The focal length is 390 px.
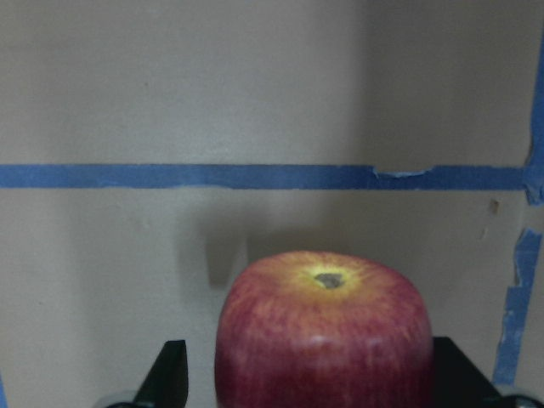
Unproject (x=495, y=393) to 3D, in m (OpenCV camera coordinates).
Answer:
(0.062, 0.053, 0.110)

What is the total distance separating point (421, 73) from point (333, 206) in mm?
59

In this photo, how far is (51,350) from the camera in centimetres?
18.4

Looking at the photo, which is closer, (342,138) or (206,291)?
(342,138)

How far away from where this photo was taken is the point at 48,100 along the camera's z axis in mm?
153

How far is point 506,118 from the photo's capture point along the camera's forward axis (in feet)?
0.48

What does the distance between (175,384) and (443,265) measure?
0.11 m

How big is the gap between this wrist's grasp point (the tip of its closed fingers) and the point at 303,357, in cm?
5.6

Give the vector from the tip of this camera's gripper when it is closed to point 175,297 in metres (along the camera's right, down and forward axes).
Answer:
(-0.056, -0.017, 0.014)

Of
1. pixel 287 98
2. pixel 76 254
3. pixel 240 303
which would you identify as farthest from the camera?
pixel 76 254

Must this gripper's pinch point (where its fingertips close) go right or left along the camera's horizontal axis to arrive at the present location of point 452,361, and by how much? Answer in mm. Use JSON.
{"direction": "right", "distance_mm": 44}

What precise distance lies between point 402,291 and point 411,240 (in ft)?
0.12

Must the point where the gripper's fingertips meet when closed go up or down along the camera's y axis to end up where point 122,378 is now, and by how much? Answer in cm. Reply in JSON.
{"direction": "down", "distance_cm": 2.5}

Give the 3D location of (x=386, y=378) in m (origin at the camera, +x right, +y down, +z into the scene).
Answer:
(0.030, 0.047, 0.106)

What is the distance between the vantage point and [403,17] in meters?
0.14

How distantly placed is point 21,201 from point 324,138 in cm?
12.8

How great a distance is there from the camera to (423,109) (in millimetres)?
148

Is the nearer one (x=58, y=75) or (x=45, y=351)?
(x=58, y=75)

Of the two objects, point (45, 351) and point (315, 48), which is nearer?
point (315, 48)

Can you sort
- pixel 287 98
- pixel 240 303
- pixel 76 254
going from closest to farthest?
1. pixel 240 303
2. pixel 287 98
3. pixel 76 254

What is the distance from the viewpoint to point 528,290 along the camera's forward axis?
16.7cm

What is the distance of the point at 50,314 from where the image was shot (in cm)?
17.9

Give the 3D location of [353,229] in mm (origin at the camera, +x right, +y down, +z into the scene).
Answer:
(32, 10, 162)

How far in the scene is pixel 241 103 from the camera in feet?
0.49

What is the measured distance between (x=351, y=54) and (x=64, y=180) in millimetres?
124

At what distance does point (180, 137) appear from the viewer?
0.507ft

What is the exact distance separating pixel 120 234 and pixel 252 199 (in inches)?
2.31
